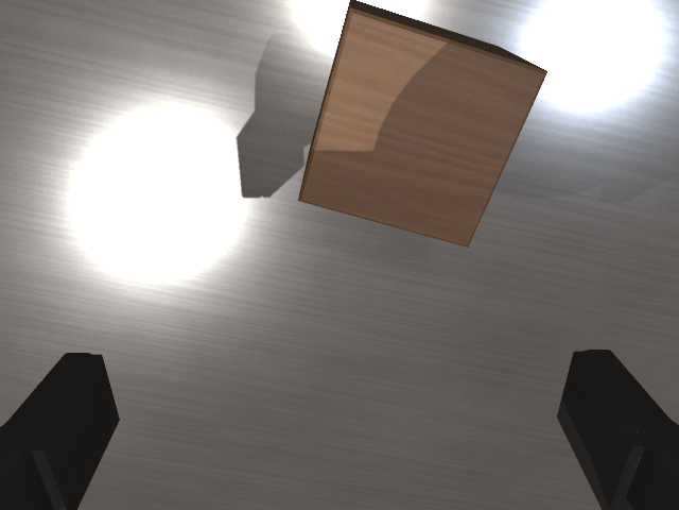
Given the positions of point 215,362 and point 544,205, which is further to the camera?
point 215,362

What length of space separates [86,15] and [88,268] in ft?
0.249

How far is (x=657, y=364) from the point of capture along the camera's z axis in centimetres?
18.6

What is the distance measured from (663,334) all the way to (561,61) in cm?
10.1

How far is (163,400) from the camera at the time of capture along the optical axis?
198mm

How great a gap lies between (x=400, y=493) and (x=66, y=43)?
7.78 inches

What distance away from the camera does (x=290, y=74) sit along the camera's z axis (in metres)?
0.143

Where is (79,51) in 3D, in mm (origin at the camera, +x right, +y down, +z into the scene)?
(-69, -54, 141)

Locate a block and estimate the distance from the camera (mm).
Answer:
[416,124], 109 mm

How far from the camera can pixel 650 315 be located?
0.177m

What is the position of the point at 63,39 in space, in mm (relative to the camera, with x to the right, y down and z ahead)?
(-72, -56, 140)

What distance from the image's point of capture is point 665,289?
6.77 inches

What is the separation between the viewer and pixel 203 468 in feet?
0.704

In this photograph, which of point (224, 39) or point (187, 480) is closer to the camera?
point (224, 39)

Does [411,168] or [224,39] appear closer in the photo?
[411,168]

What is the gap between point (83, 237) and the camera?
16.7cm

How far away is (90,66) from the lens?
143 mm

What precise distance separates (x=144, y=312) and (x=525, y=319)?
0.418ft
